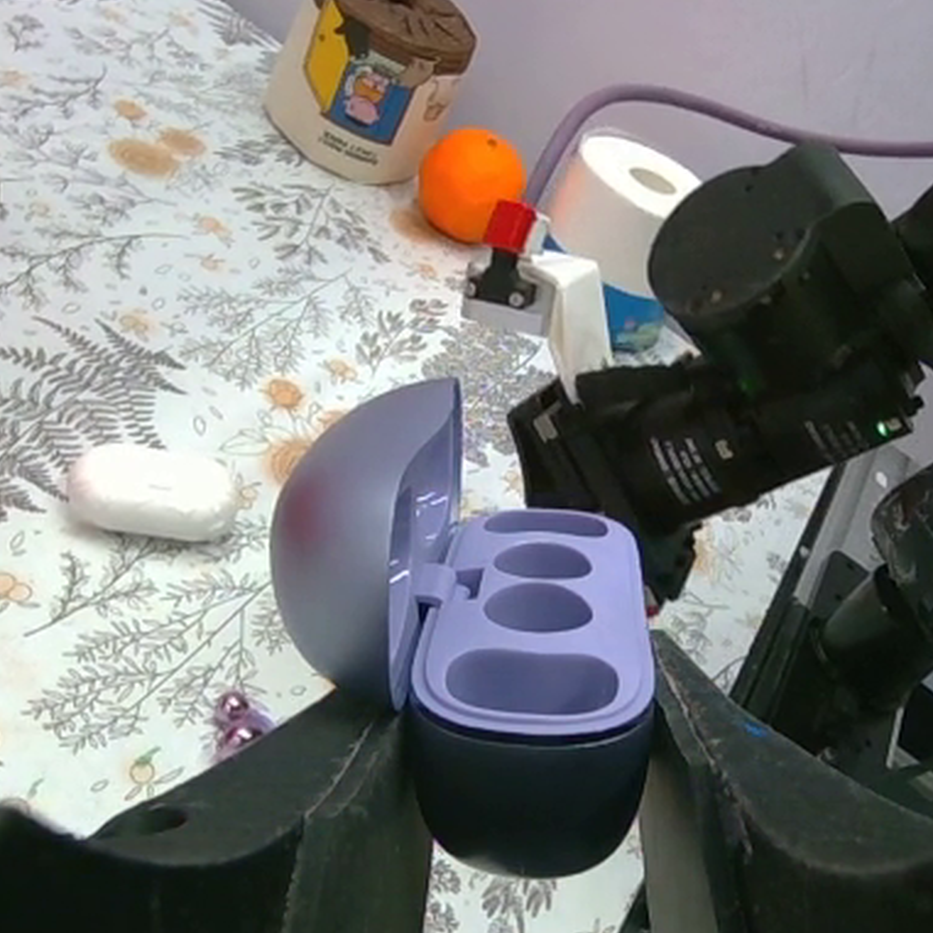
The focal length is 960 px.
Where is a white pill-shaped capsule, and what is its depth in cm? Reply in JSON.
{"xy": [121, 486], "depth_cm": 38.6}
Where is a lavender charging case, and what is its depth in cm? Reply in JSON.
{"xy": [498, 630], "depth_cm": 10.9}
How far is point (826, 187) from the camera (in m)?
0.284
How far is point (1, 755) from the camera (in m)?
0.319
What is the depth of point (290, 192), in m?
0.638
